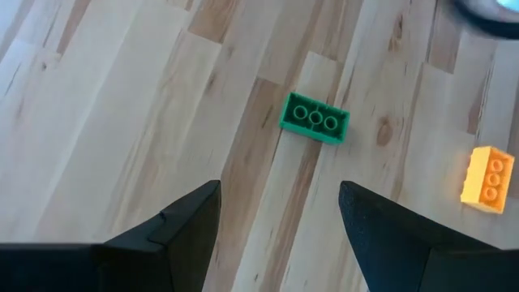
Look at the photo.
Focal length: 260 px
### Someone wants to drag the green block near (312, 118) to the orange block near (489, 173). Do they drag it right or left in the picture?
Right.

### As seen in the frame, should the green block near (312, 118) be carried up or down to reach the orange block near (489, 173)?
Down.

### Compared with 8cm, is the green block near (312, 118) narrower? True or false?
True.

